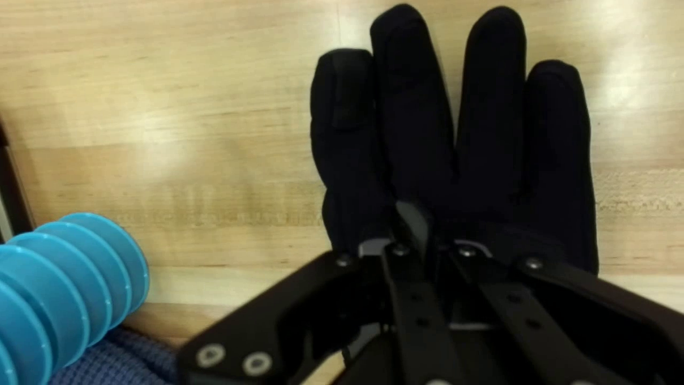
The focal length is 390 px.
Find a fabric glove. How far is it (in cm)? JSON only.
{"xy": [491, 139], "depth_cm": 16.2}
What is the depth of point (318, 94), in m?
0.176
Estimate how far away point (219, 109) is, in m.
0.216
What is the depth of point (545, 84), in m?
0.155
